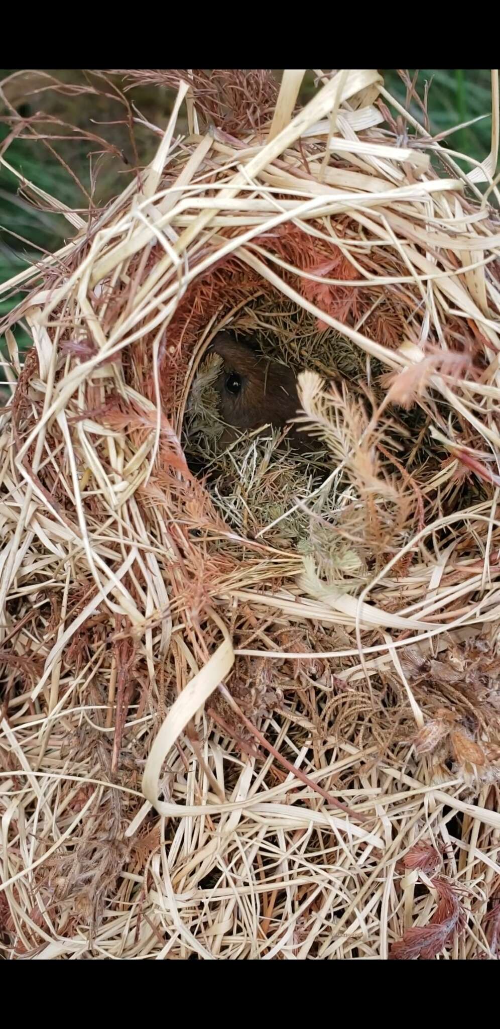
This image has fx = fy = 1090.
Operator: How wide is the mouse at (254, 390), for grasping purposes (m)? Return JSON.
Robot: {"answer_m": 0.025}
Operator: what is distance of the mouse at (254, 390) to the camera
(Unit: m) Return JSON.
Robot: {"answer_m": 0.327}
